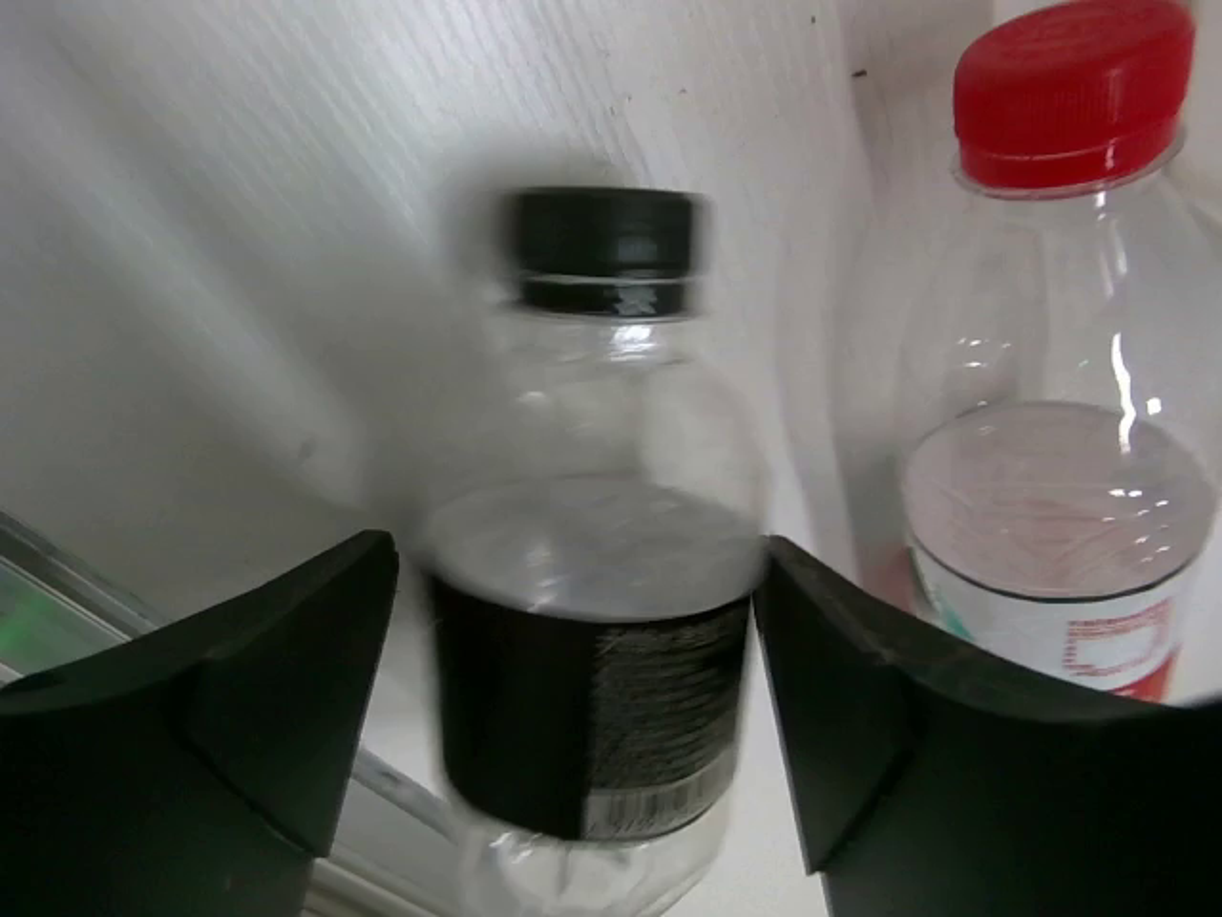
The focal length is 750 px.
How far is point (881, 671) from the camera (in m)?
0.08
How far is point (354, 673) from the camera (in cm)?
12.8
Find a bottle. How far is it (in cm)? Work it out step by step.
Location: (596, 572)
Edges: (426, 552), (762, 552)
Size in the image = 762 - 426 = 336 px
Real size ~ 5.6 cm
Depth = focal length * real size / size in the image = 750 * 5.6 / 336 = 12.5 cm
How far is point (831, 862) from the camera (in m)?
0.10
